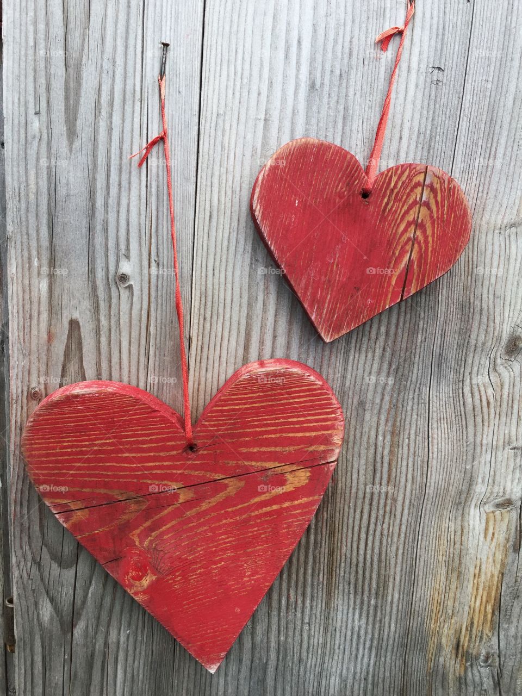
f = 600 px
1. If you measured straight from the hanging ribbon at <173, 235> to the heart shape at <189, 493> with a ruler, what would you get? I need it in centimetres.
16.0 cm
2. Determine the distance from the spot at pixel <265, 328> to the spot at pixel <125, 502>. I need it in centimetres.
14.0 cm
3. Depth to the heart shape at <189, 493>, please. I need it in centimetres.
37.3 cm
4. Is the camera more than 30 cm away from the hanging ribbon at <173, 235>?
Yes
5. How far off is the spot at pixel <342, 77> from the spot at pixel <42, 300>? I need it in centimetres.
23.8 cm
